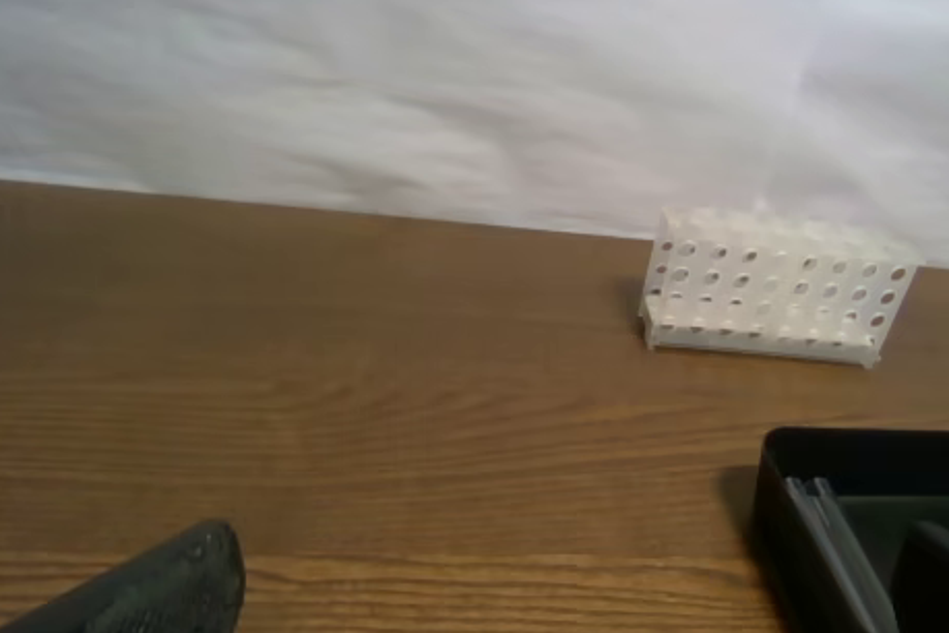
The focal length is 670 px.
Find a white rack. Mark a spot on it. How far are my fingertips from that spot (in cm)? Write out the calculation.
Where the fingertips would meet: at (564, 564), depth ≈ 9.6 cm
White rack: at (772, 286), depth ≈ 48.9 cm
Forward = object depth - fingertip depth = 48.9 - 9.6 = 39.3 cm
Right of the fingertips ≈ 15.3 cm
Down from the fingertips ≈ -5.7 cm
Straight-line distance = √(forward² + right² + down²) = √(39.3² + 15.3² + (-5.7)²) = 42.6 cm
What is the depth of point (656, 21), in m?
0.57
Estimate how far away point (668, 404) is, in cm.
43.7
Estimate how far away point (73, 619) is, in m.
0.07
